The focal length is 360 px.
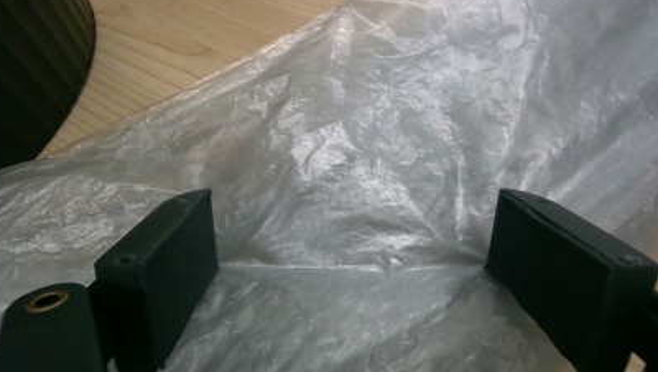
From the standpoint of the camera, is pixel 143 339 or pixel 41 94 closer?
pixel 143 339

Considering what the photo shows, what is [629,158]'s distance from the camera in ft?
0.393

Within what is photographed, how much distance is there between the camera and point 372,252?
10.6cm

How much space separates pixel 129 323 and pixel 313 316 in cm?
4.7

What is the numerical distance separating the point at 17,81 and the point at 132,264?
0.096 metres

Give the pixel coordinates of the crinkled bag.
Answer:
(370,139)

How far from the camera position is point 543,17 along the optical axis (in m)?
0.157

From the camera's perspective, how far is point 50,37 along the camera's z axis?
123 mm

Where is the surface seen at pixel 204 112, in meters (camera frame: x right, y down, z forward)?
(-0.046, -0.027, 0.130)

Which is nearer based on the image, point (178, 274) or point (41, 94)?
point (178, 274)

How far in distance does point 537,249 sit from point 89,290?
8.7cm

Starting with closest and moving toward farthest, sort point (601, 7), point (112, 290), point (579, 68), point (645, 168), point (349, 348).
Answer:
point (112, 290) → point (349, 348) → point (645, 168) → point (579, 68) → point (601, 7)

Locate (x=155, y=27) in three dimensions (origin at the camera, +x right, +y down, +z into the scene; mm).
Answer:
(-75, -69, 153)

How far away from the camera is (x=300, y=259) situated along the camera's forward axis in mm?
105

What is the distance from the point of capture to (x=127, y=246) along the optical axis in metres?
0.064

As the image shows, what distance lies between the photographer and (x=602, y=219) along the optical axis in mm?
94

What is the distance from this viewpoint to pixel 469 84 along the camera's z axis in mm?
138

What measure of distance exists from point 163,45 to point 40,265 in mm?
96
